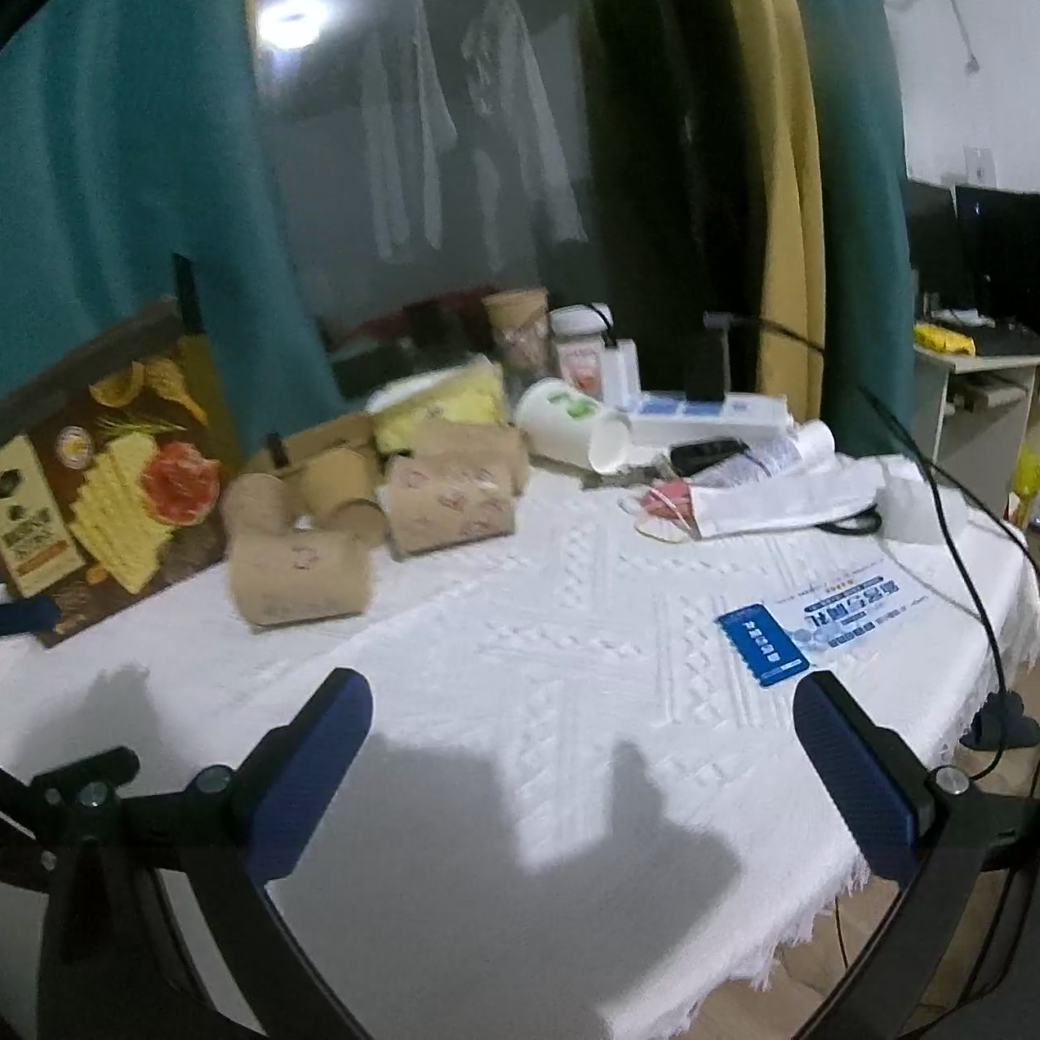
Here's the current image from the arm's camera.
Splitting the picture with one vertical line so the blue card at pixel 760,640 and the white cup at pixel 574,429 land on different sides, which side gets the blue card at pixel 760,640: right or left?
right
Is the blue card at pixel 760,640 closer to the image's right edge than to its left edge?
yes
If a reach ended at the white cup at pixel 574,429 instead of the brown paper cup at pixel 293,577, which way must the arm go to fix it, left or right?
left
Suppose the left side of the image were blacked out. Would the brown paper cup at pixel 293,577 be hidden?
yes
